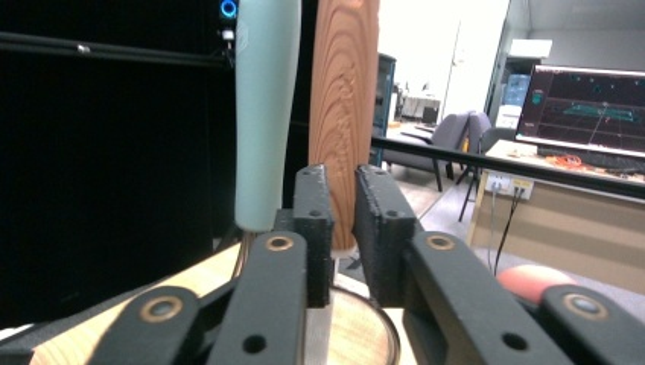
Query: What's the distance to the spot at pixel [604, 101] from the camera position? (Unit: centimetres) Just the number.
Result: 138.0
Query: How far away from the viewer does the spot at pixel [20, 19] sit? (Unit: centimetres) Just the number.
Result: 80.4
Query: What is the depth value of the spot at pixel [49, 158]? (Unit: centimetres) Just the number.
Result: 94.0
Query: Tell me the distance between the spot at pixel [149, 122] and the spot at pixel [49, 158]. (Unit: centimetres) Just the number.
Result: 31.0
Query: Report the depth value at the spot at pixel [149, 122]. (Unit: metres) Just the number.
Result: 1.147
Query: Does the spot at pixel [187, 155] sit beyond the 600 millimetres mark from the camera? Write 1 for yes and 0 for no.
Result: 1
